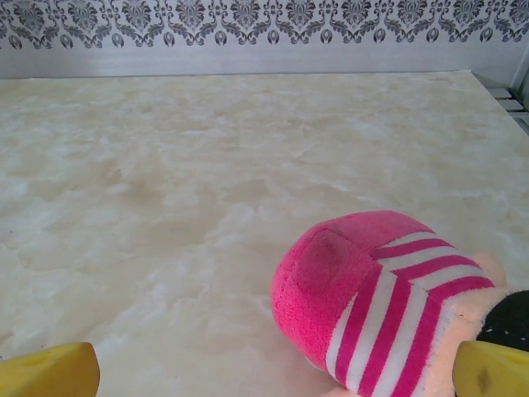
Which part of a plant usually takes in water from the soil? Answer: The roots
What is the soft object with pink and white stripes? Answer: A plush toy
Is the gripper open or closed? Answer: The gripper is open.
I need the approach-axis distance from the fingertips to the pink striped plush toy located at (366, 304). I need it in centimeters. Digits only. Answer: 4.1
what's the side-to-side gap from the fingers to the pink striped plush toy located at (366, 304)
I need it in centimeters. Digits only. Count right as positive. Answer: +3.4
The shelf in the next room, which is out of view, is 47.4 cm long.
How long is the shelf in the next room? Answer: The shelf in the next room is 47.4 cm long.
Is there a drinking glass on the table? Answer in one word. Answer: No
